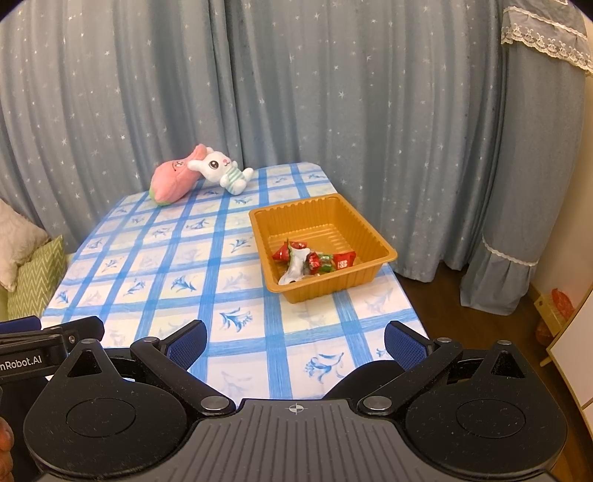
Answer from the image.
Comparing the blue checked cloth with the pink plush at x=171, y=181, the object at greater depth is the pink plush.
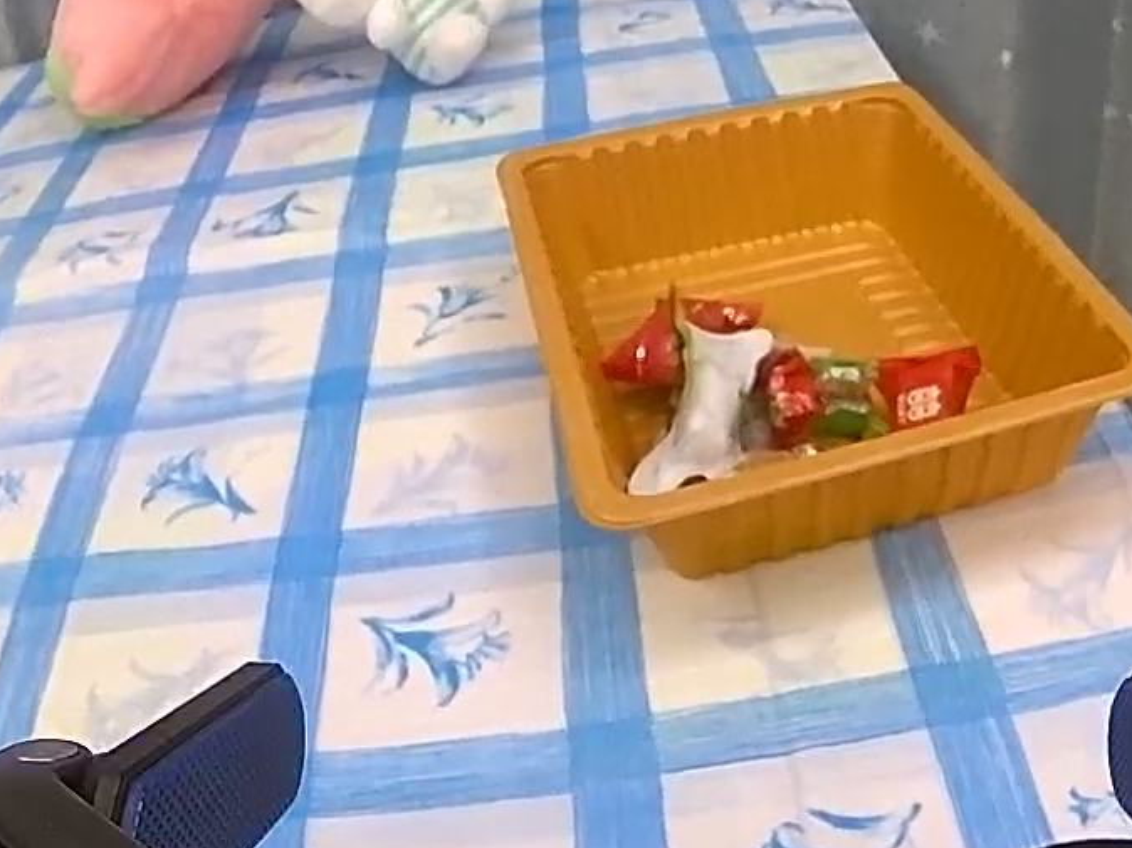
Comparing the blue checked cloth with the pink plush, the object at greater depth is the pink plush.
